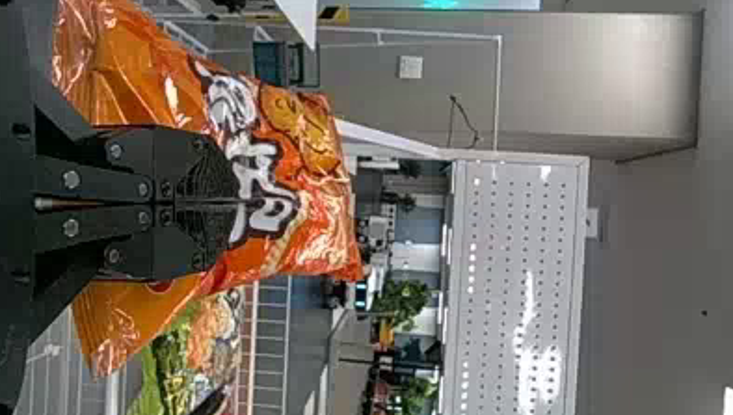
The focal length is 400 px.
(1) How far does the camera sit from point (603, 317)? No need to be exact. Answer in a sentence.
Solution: It's 10ft away.
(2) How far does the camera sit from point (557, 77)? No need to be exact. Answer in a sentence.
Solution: It's 7ft away.
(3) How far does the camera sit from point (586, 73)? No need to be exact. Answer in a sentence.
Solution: It's 7ft away.
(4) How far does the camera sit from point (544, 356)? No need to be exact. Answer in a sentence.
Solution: It's 2ft away.
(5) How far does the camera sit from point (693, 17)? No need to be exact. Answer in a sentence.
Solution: It's 7ft away.
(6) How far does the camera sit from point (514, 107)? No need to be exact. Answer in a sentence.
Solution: It's 7ft away.
